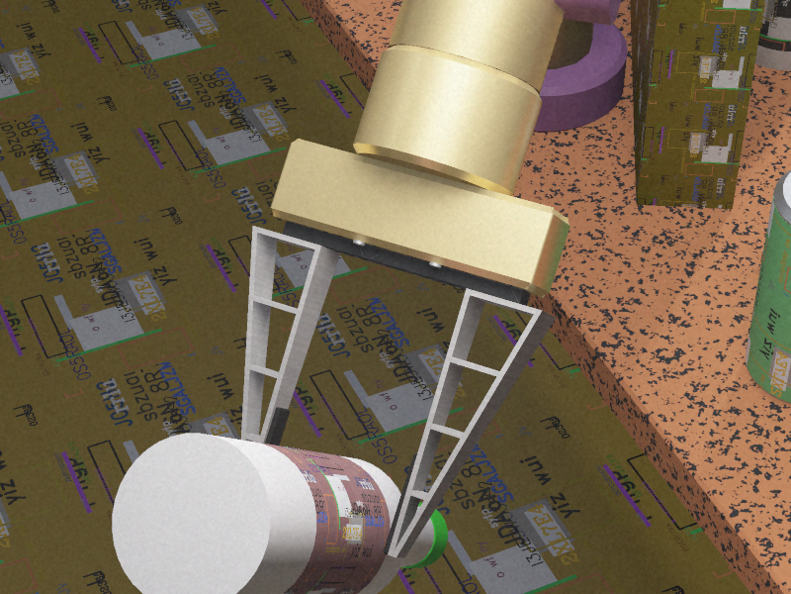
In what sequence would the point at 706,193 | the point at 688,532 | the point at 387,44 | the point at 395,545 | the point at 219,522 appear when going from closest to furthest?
the point at 219,522
the point at 395,545
the point at 706,193
the point at 387,44
the point at 688,532

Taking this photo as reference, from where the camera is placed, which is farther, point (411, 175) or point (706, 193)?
point (706, 193)

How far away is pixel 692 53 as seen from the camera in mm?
1024

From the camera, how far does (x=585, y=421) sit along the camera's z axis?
7.098 feet

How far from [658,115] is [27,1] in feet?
6.44

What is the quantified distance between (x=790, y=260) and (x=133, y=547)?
420 millimetres

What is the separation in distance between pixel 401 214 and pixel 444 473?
0.10 m

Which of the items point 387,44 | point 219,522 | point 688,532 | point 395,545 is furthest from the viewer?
point 688,532

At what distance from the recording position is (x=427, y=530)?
0.80 metres

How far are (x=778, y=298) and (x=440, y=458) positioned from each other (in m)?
1.21

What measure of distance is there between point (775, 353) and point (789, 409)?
0.04 meters

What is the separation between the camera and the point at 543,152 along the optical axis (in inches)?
44.82

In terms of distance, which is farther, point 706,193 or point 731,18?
point 706,193

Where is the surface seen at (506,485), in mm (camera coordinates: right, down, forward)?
(127, 216, 2088)

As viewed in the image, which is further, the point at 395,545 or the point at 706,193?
the point at 706,193

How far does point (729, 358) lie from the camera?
1000 millimetres

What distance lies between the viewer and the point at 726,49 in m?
1.02

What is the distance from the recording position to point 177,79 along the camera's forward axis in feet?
8.81

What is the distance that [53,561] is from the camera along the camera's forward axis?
6.581 feet

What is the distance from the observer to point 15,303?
7.616 feet

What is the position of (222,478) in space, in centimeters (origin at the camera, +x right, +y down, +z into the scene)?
(-5.8, 6.2, 61.8)

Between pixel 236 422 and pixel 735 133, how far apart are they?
3.925ft

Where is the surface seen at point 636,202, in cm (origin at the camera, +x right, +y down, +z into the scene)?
(14.5, -5.7, 109.8)
